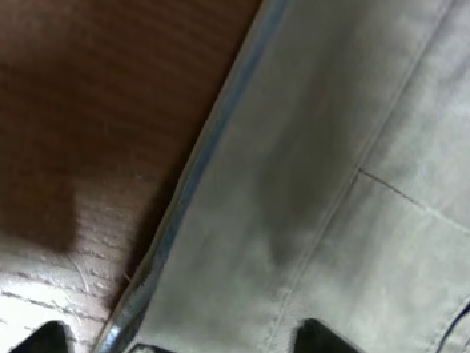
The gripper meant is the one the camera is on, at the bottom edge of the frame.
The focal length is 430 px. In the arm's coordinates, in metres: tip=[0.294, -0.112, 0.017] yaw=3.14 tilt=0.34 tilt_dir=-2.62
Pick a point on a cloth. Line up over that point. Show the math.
Cloth: pixel (388, 209)
Spot straight below the gripper: (170, 324)
Gap right in the picture ≈ 0.062 m
Gap up in the picture ≈ 0.022 m
Picture right, in the arm's axes = (cos(yaw), sin(yaw)) = (cos(3.14), sin(3.14)) = (-1.000, 0.002)
Picture up, in the arm's axes = (-sin(yaw), cos(yaw)) = (-0.002, -1.000)
Move = gap right * picture right + gap up * picture up = 0.062 * (-1.000, 0.002) + 0.022 * (-0.002, -1.000) = (-0.062, -0.022) m
Target = tip + move = (0.294, -0.112) + (-0.062, -0.022) = (0.232, -0.134) m
Distance to move = sqrt((-0.062)^2 + (-0.022)^2) = 0.066 m
Lined up before the move (within 0.02 m)? 0.066 >= 0.02, so no
